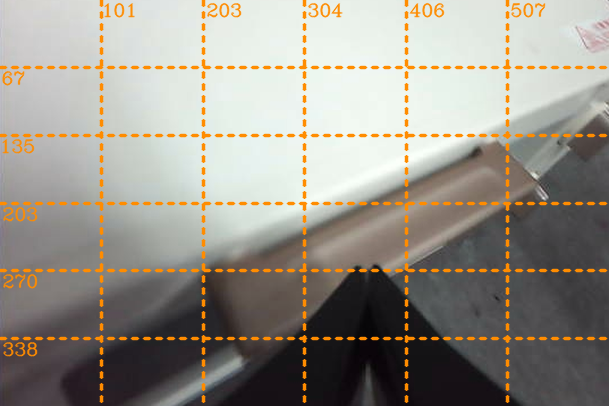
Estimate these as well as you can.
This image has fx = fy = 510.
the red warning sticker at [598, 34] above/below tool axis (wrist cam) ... 3 centimetres up
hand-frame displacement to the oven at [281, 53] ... 3 centimetres left, 4 centimetres up and 9 centimetres forward
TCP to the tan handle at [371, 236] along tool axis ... 5 centimetres
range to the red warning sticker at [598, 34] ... 28 centimetres
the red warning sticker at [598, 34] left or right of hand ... right
